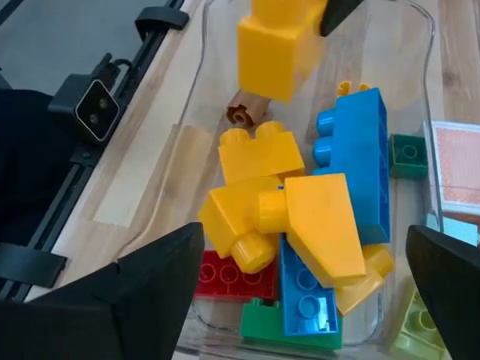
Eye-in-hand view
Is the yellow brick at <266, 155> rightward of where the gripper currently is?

no

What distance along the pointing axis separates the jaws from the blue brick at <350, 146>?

15.3 cm ahead.

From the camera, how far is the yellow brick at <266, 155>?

Roughly 26.3 cm from the viewpoint.

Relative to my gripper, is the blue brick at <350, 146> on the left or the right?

It's right for the blue brick at <350, 146>.

